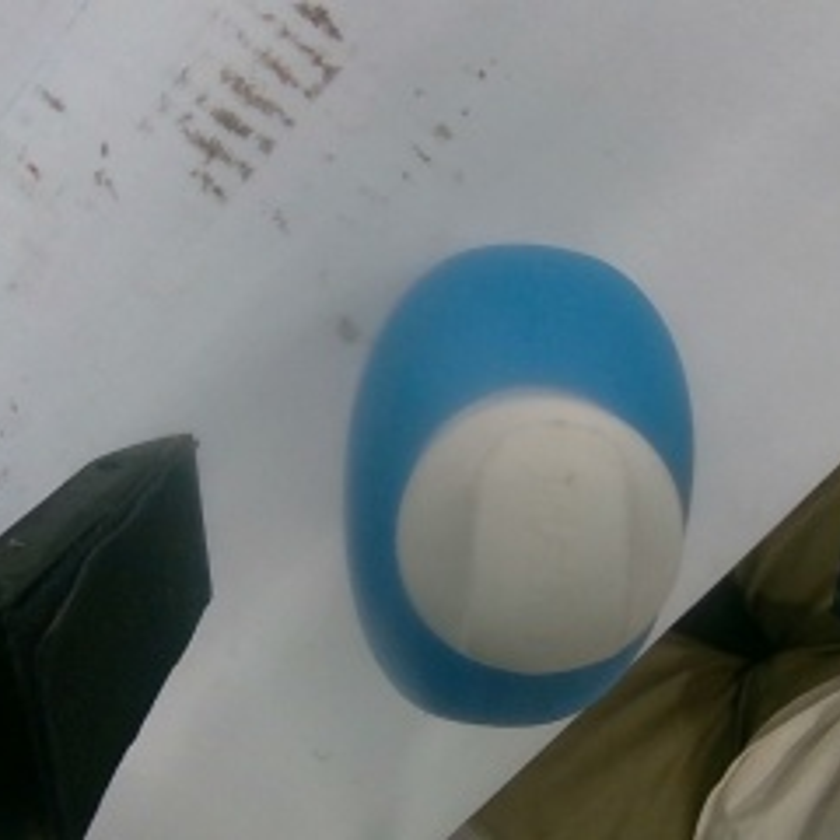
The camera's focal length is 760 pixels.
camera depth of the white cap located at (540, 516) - 0.077 meters
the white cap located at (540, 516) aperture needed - 0.032 meters
